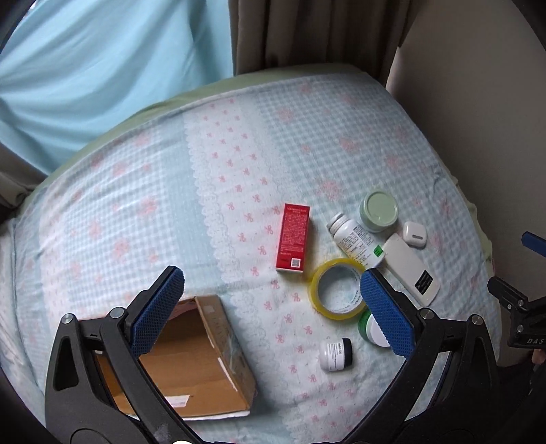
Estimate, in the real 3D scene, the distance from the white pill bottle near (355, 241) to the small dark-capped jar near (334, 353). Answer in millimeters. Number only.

184

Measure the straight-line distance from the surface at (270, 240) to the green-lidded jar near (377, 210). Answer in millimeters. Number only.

198

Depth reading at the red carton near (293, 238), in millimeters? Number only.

325

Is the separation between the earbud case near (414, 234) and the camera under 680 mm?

yes

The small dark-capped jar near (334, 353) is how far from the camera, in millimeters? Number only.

261

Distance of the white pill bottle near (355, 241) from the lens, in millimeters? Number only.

323

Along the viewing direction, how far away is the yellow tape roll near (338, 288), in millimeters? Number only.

326

